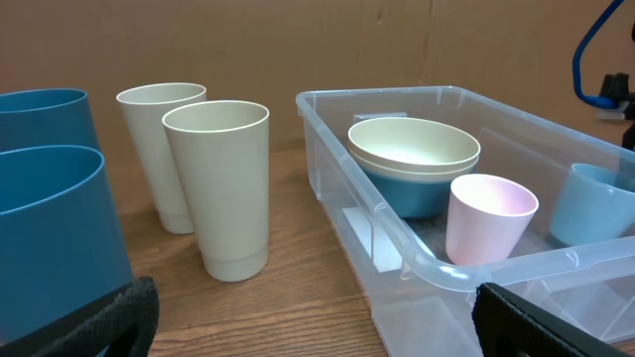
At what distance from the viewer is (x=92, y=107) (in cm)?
51.8

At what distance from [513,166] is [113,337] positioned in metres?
0.467

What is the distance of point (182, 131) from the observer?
24.5 cm

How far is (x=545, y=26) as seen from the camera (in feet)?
2.113

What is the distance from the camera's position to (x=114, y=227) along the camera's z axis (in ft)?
0.669

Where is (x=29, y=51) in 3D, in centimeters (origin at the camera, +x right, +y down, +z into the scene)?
(-41.9, -18.7, 46.2)

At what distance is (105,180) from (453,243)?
315 mm

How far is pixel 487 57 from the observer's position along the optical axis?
647mm

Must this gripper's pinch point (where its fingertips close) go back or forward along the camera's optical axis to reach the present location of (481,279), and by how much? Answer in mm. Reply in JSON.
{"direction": "forward", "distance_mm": 67}

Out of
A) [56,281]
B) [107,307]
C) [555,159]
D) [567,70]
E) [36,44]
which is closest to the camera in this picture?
[107,307]

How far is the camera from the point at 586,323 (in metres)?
0.237

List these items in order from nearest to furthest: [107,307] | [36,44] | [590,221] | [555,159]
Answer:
[107,307]
[590,221]
[555,159]
[36,44]

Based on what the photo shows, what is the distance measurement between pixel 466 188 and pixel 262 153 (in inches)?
8.41

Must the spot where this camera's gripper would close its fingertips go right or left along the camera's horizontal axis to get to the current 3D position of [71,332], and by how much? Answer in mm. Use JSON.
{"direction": "left", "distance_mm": 48}

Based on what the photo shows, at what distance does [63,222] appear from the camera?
0.538 ft

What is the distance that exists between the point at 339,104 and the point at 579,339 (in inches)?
17.78

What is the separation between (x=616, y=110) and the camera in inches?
14.61

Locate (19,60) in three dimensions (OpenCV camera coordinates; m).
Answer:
(-0.436, -0.173, 0.465)

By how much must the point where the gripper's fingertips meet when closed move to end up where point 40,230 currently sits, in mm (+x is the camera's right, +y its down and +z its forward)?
(-136, -9, 61)

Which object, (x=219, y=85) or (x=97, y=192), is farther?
(x=219, y=85)

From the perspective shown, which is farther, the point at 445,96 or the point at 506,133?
the point at 445,96

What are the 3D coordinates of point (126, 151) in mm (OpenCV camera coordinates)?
(-339, -50, 564)

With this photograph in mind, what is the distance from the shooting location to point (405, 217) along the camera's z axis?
0.402m

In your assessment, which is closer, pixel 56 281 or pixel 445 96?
pixel 56 281

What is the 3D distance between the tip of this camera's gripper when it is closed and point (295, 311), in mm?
225

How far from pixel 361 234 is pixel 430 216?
160 millimetres

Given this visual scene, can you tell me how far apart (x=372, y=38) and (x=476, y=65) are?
239 mm
